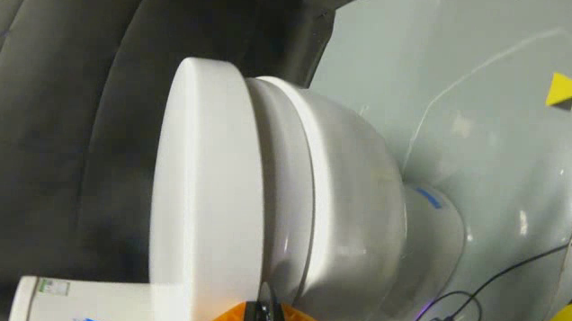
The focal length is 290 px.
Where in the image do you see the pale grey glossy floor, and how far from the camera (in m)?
(489, 147), 0.321 m

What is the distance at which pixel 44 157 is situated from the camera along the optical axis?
2.021 feet

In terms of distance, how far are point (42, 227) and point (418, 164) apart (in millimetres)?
1011

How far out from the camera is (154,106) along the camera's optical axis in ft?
2.373

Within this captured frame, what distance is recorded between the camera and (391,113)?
1.687ft

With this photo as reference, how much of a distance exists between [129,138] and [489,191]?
0.803 metres

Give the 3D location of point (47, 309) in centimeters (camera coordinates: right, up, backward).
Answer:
(-38.8, -27.1, -29.9)

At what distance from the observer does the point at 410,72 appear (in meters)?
0.483

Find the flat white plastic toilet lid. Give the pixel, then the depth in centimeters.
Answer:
(206, 192), 12.0 centimeters

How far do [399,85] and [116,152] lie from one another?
0.717 metres

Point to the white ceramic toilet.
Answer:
(345, 210)

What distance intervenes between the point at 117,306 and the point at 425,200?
0.487m

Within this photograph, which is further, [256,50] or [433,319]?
[256,50]

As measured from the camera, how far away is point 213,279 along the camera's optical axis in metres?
0.117

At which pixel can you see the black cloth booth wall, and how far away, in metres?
[67,147], 0.642 metres

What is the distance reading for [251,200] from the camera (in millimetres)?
124

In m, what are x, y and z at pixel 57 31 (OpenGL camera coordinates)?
(-0.575, 0.411, -0.519)

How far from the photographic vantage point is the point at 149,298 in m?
0.395

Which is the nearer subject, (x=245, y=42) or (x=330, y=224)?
(x=330, y=224)

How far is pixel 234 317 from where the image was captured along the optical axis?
0.110 m

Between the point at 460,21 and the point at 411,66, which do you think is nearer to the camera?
the point at 460,21
